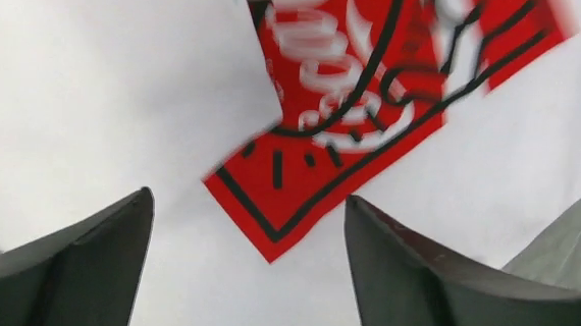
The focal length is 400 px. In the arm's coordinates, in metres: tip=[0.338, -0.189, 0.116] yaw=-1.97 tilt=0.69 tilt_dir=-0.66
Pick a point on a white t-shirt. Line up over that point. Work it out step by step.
White t-shirt: pixel (105, 74)
Going straight down, the gripper lands at: (221, 150)
Gap right in the image ≈ -0.062 m
Gap up in the image ≈ 0.044 m
Image right, in the arm's axes = (cos(yaw), sin(yaw)) = (cos(-1.97), sin(-1.97)) = (-0.389, -0.921)
Image up, in the arm's axes = (-sin(yaw), cos(yaw)) = (0.921, -0.389)
Move = gap right × image right + gap up × image up = -0.062 × (-0.389, -0.921) + 0.044 × (0.921, -0.389) = (0.065, 0.040) m
New position = tip + move = (0.338, -0.189) + (0.065, 0.040) = (0.403, -0.149) m
Distance to move = √(0.065² + 0.040²) = 0.076 m
Lined up already (within 0.02 m)? 0.076 ≥ 0.02, so no
